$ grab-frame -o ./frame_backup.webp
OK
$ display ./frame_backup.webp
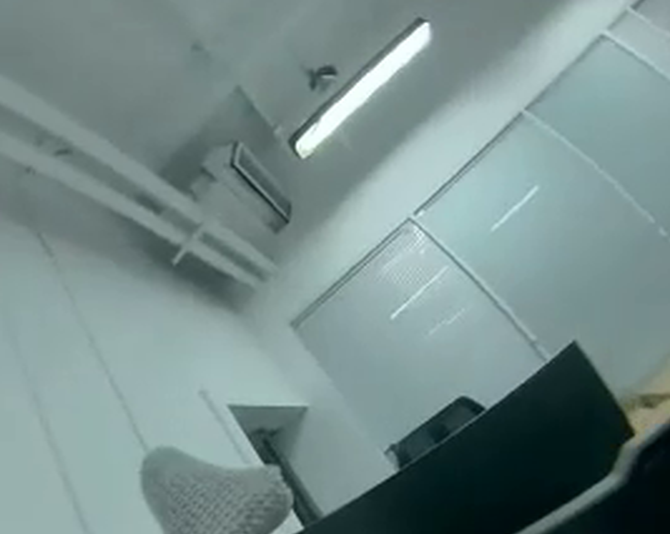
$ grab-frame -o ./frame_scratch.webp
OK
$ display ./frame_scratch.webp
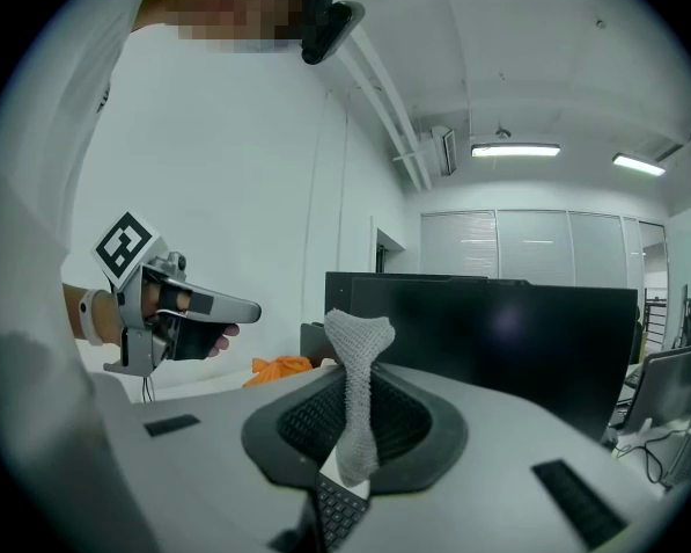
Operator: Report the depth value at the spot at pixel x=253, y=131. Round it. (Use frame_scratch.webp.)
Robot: I'd estimate 69 cm.
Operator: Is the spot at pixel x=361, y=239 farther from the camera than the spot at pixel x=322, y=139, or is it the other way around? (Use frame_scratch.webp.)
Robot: The spot at pixel x=361, y=239 is further.
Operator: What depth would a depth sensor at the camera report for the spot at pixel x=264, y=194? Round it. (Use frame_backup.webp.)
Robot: Somewhere near 282 cm.
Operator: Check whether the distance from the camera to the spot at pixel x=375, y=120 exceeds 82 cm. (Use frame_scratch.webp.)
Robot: yes
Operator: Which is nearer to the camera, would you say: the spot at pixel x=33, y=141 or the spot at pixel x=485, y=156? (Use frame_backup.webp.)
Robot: Closer: the spot at pixel x=33, y=141
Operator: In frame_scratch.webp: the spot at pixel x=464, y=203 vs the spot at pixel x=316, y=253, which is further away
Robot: The spot at pixel x=464, y=203, it's more distant.
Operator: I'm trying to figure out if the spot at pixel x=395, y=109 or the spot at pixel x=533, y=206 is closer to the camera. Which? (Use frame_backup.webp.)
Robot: Closer: the spot at pixel x=533, y=206
